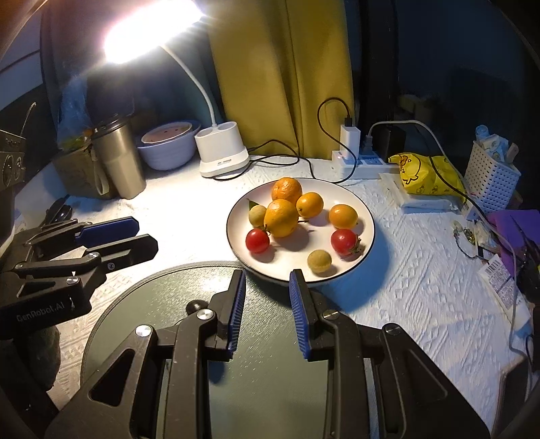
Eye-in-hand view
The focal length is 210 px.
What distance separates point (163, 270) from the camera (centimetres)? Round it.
Point (163, 270) sits about 23cm away.
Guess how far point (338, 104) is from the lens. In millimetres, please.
About 316mm from the camera.
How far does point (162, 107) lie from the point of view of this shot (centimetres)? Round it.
Somewhere near 43cm.
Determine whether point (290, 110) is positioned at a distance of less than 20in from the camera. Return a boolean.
true
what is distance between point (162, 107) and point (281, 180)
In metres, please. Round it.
About 0.41m apart.
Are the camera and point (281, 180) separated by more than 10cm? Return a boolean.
true
